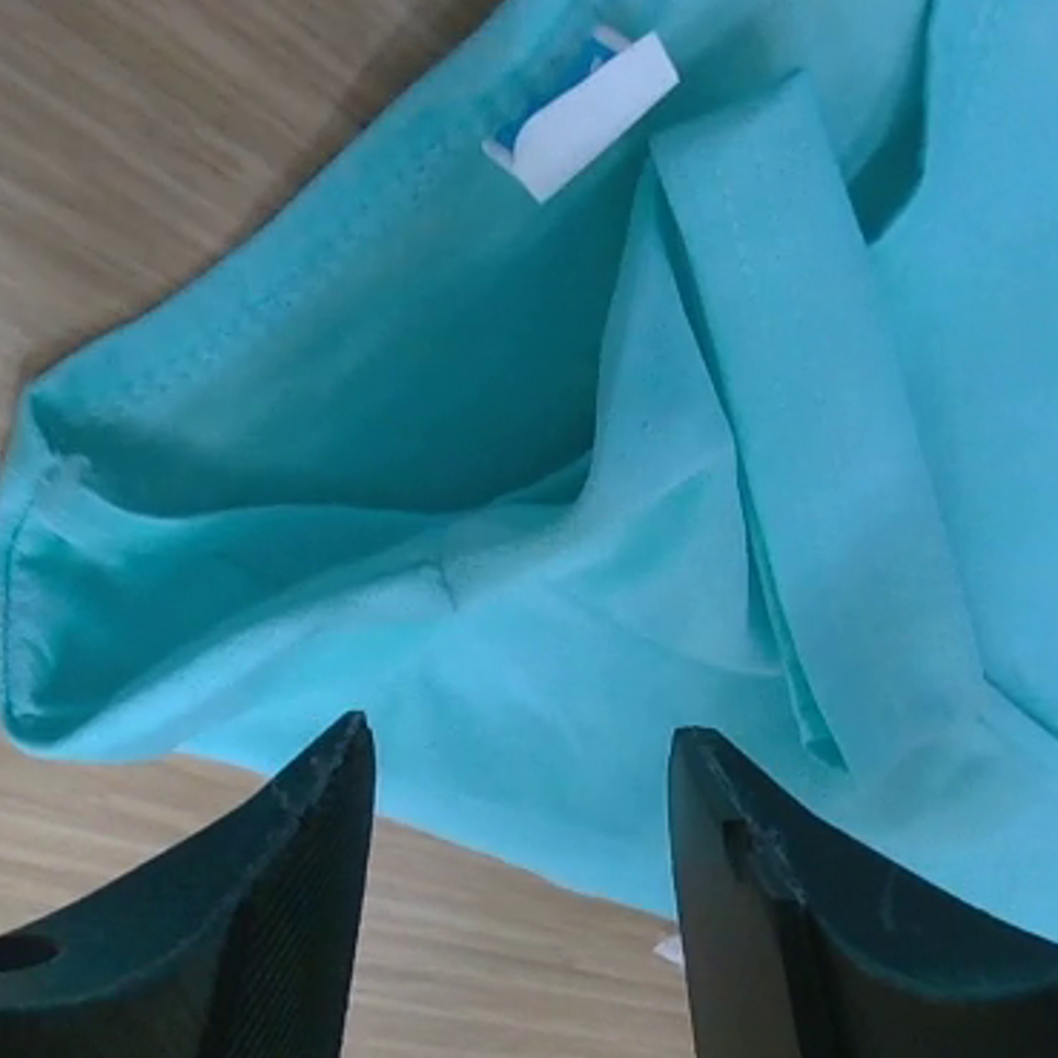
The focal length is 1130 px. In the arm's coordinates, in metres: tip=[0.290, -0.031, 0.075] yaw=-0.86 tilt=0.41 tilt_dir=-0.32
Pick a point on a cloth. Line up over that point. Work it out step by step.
Cloth: at (1019, 485)
Where the gripper would land: (421, 523)
Error right in the picture ≈ 0.141 m
Error up in the picture ≈ -0.031 m (measured in the arm's xy plane; from this camera angle, the point appears above the landing spot)
Picture right, in the arm's axes = (cos(yaw), sin(yaw)) = (cos(-0.86), sin(-0.86)) = (0.652, -0.758)
Picture up, in the arm's axes = (-sin(yaw), cos(yaw)) = (0.758, 0.652)
Move = error right · picture right + error up · picture up = 0.141 · (0.652, -0.758) + (-0.031) · (0.758, 0.652) = (0.068, -0.127) m
Target = tip + move = (0.290, -0.031) + (0.068, -0.127) = (0.358, -0.158) m
Distance to move = √(0.068² + (-0.127)²) = 0.144 m
Lined up already (within 0.02 m)? 0.144 ≥ 0.02, so no
